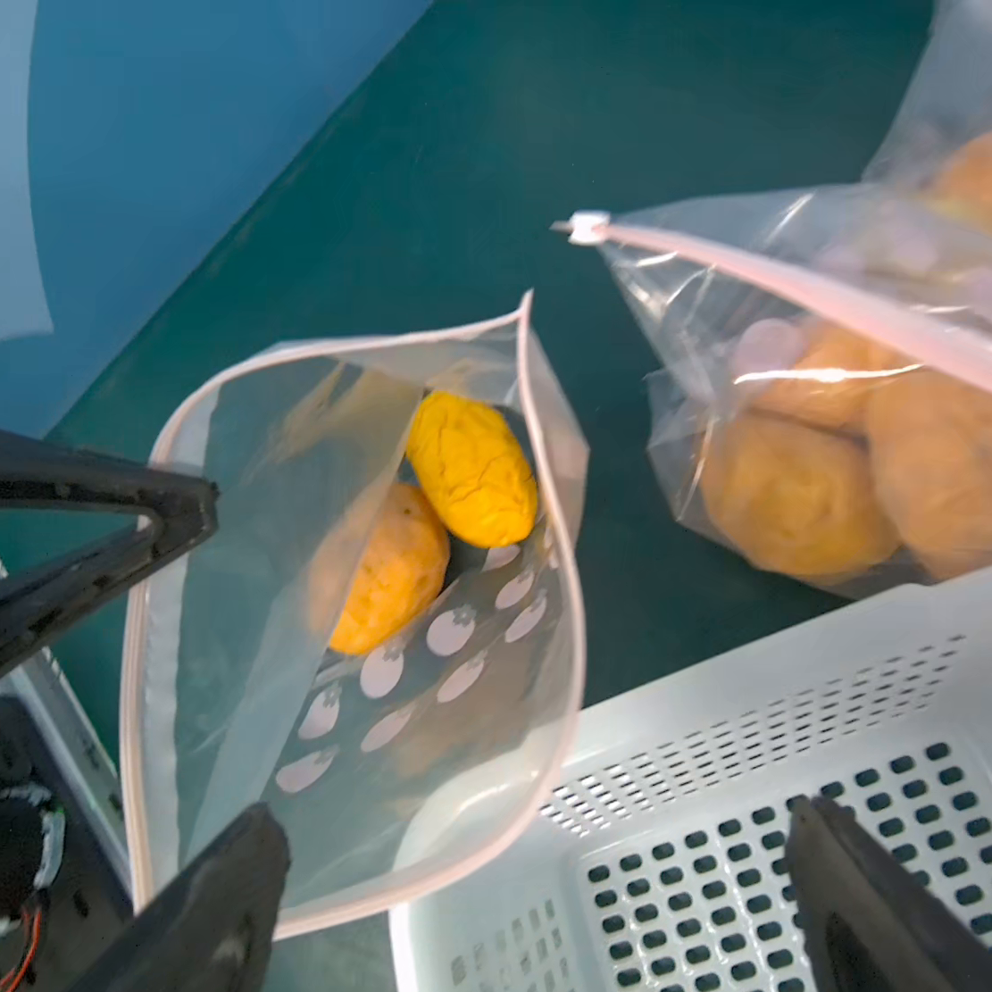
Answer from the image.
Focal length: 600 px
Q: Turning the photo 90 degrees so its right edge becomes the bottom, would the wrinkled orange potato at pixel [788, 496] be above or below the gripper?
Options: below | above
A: below
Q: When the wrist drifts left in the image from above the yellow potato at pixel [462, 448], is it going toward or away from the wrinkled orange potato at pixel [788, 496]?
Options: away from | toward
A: away from
